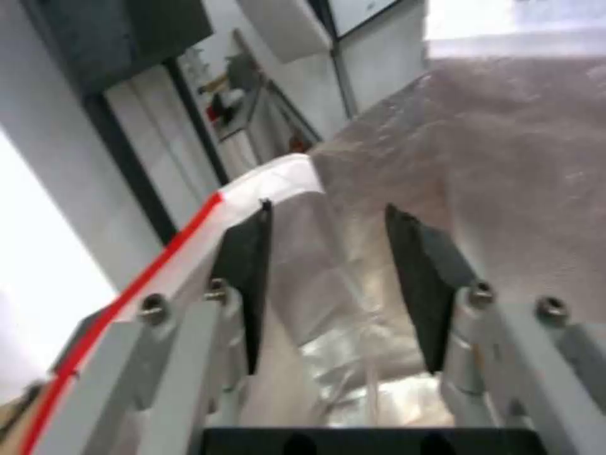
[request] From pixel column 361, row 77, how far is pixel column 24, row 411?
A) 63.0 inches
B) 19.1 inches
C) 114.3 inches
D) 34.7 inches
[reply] C
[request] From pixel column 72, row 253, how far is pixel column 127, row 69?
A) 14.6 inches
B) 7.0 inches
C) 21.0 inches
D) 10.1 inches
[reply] A
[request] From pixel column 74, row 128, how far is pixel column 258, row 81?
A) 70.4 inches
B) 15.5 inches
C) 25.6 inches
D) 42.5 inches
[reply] A
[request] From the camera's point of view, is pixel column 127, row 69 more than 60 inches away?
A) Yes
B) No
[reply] B
